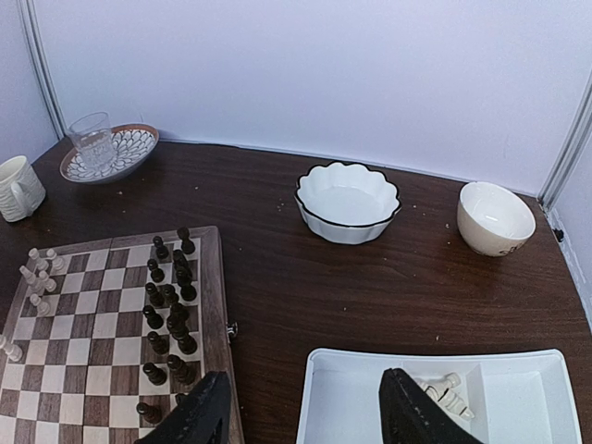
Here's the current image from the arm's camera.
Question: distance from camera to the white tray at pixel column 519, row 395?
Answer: 9.3 in

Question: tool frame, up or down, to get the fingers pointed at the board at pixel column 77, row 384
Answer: down

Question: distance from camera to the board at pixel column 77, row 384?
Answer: 8.5 in

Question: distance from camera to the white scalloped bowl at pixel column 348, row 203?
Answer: 17.6 in

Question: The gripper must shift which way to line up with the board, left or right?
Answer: left

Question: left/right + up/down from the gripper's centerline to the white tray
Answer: 8.9 in right / 6.9 in down

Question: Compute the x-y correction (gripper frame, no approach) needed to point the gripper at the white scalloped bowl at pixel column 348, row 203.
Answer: 2.6 in right / 2.8 in down

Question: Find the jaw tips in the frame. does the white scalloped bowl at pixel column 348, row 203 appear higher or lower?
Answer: higher

